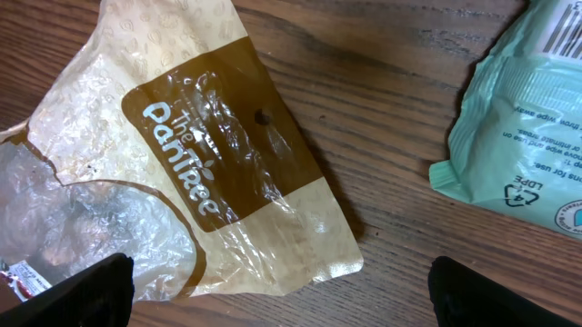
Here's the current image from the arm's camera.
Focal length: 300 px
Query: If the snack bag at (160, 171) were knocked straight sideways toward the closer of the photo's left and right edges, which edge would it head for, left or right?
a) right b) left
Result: b) left
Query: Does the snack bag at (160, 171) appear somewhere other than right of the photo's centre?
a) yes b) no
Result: a) yes
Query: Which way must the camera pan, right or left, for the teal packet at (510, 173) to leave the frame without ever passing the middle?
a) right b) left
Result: b) left
